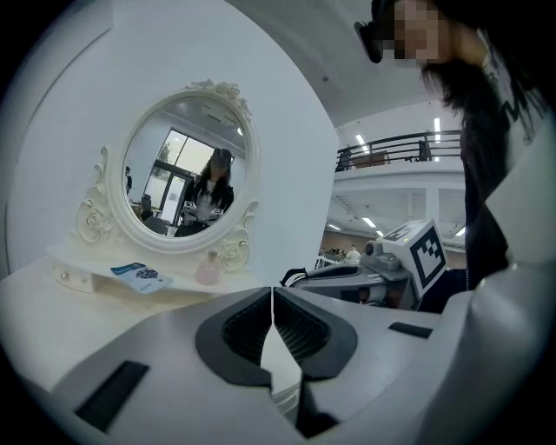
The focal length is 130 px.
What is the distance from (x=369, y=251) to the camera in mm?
164

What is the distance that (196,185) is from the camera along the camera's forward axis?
1.394 feet

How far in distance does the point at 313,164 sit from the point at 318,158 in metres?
0.08

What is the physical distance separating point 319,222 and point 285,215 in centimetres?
29.9

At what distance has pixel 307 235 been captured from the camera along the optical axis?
77.5 centimetres

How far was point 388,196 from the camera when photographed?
220.4cm

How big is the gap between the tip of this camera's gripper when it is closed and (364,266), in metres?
0.12

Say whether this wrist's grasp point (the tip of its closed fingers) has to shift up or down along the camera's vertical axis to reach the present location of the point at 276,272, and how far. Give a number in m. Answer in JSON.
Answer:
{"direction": "down", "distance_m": 0.209}

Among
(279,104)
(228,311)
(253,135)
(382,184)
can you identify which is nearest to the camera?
(228,311)

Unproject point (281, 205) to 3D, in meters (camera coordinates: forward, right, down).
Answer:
(0.630, 0.022, -0.080)

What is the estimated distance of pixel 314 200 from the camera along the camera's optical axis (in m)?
0.78

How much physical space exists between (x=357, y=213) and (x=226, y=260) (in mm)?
4668

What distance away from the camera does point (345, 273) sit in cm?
16.9

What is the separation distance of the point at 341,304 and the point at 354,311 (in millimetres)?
11

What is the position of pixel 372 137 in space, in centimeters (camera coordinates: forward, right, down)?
(333.5, 318.4, -280.9)

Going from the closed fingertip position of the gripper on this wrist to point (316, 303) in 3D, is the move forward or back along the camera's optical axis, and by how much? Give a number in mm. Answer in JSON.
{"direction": "back", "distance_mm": 36}

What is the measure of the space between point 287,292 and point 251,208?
449 mm

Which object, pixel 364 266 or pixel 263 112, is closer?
pixel 364 266

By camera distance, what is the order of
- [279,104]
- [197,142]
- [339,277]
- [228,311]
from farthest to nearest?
[279,104] → [197,142] → [339,277] → [228,311]

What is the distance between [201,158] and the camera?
421mm

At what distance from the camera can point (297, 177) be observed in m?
0.68

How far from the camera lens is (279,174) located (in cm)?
60.4

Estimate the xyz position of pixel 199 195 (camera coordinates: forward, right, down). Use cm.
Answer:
(43.1, -27.9, -9.8)

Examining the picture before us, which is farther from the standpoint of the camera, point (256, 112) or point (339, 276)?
point (256, 112)

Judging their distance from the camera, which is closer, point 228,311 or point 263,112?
point 228,311

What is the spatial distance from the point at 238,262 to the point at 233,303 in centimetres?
46.4

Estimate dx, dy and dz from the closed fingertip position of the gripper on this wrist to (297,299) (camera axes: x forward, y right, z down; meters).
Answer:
(-0.025, 0.007, 0.002)
